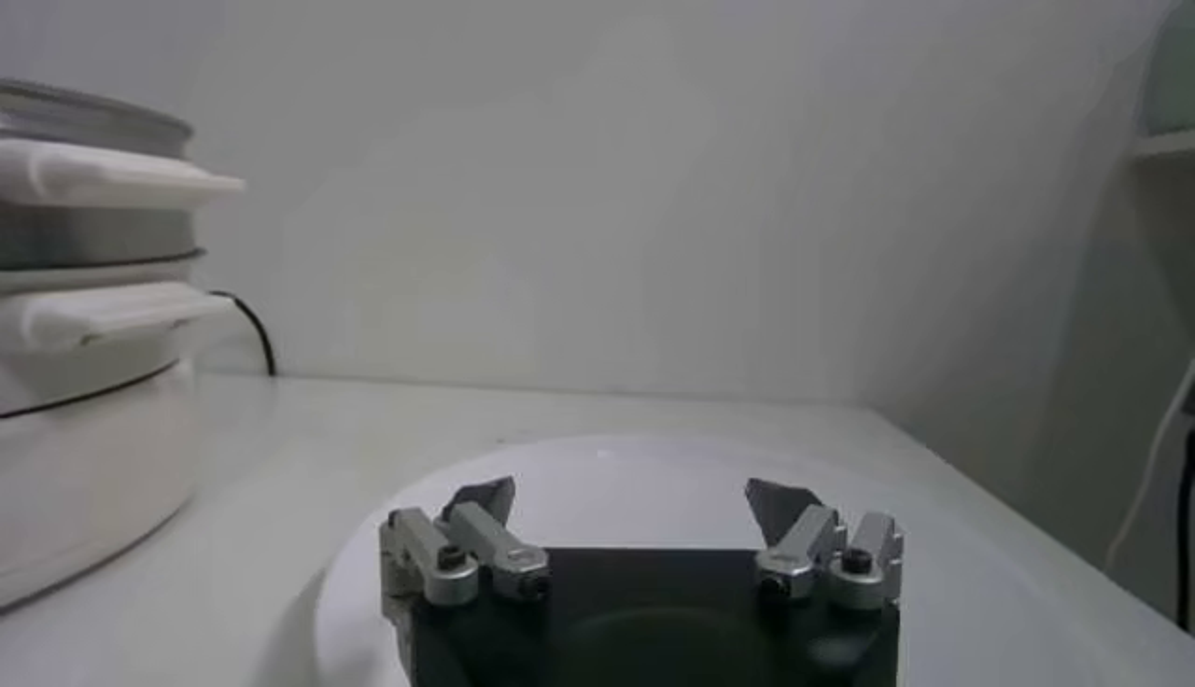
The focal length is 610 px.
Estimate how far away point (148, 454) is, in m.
0.316
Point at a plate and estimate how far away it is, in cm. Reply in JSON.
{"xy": [617, 467], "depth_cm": 42.3}
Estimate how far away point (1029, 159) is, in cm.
59.0
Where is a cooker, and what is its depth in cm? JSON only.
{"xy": [75, 430], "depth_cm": 27.6}
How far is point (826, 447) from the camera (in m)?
0.536
